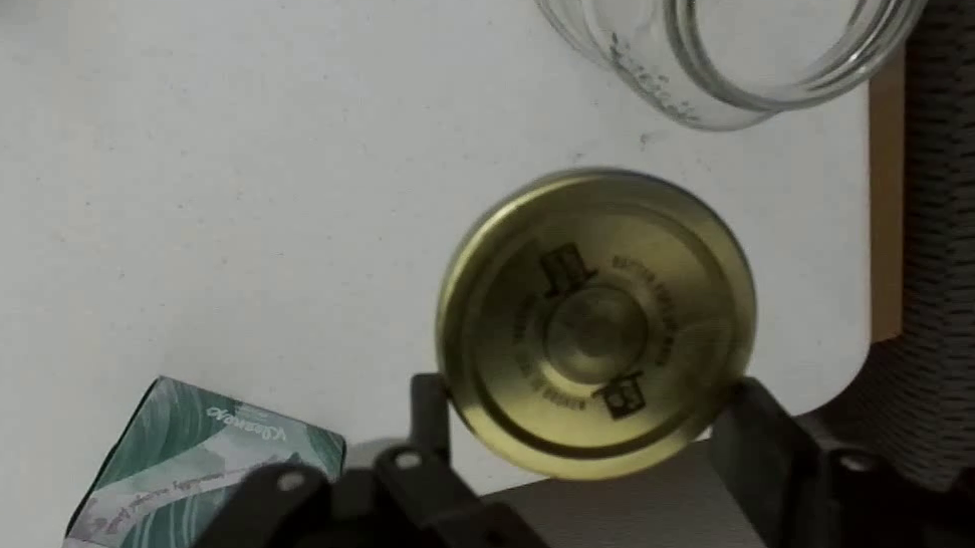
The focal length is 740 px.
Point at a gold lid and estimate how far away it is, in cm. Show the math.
Pixel: (598, 311)
Endpoints: (437, 324), (754, 324)
Span in pixels = 754 - 437 = 317 px
Actual span ≈ 6.6 cm
Depth = focal length * actual span / span in pixels = 740 * 6.6 / 317 = 15.4 cm
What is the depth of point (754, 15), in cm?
34.2
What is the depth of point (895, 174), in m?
0.425
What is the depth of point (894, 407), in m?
0.577
